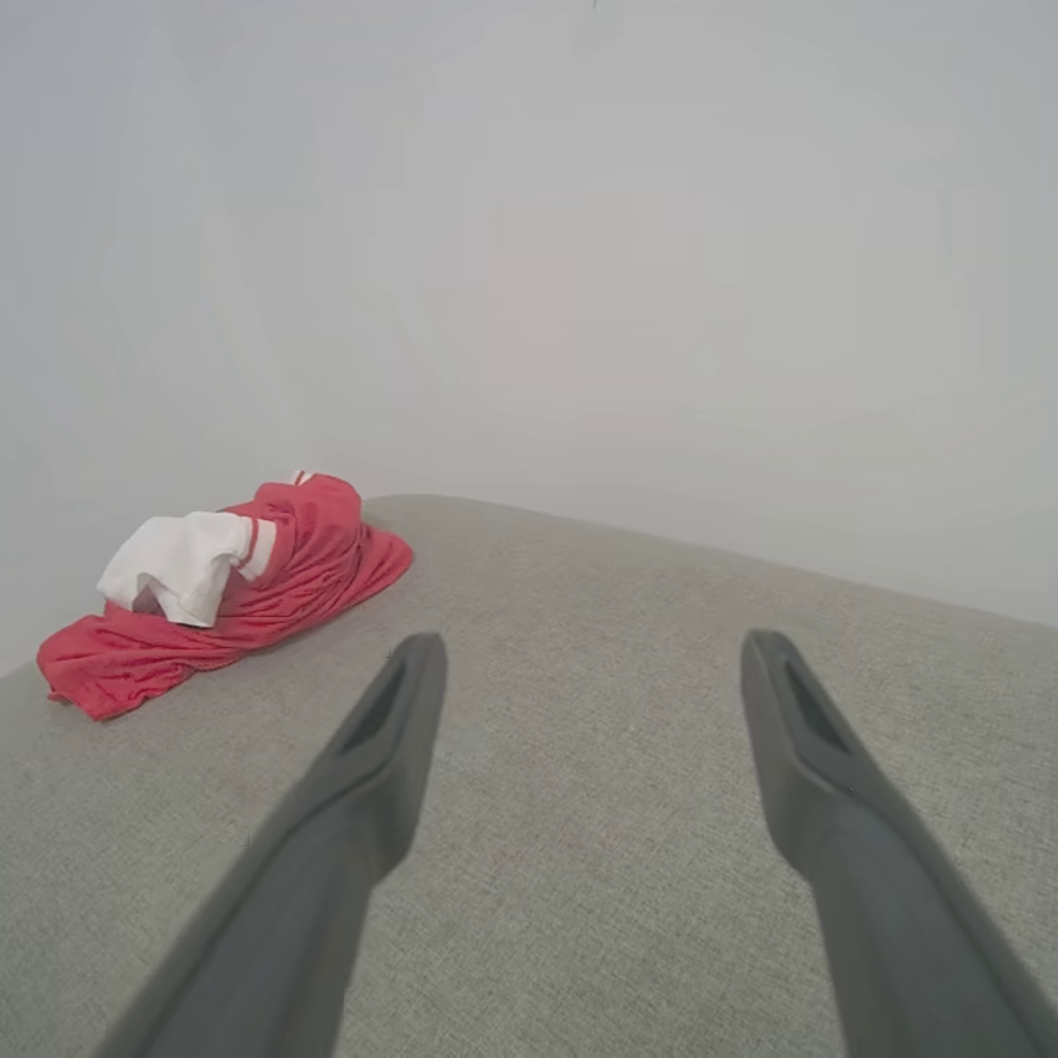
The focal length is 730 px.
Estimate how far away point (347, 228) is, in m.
0.766
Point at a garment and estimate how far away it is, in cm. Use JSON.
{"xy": [177, 560], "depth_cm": 39.5}
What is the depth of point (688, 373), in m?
0.585
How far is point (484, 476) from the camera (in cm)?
80.3
